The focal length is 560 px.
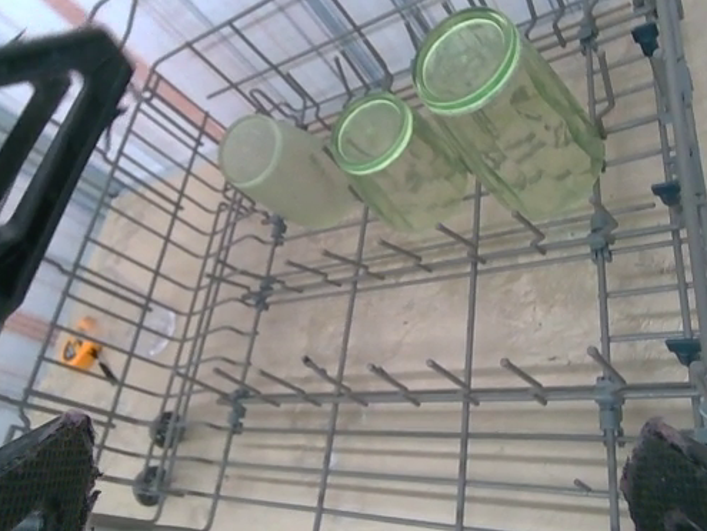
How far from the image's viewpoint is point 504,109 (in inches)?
11.60

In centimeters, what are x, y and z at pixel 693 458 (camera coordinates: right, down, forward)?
(4.5, 2.6, 7.5)

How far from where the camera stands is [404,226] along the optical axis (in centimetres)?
45.0

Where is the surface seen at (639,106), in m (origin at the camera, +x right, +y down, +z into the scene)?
(0.221, -0.123, 0.431)

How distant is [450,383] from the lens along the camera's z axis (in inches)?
16.61

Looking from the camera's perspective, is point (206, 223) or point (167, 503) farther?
point (206, 223)

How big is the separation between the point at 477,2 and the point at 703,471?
0.563 m

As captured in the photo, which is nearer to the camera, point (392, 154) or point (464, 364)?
point (392, 154)

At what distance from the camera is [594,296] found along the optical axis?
385 mm

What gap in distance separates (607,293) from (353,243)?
0.258m

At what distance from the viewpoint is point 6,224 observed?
0.156m

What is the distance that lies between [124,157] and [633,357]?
73.2 centimetres

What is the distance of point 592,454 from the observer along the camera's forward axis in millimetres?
343

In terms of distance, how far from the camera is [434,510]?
15.14 inches

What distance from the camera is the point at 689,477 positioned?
0.075 m

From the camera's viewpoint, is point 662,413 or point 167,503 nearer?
point 662,413

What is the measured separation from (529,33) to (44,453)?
557mm

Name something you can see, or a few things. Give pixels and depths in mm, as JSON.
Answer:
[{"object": "rack", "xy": [473, 391], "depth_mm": 377}, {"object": "pale cup", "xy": [280, 170], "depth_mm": 425}]
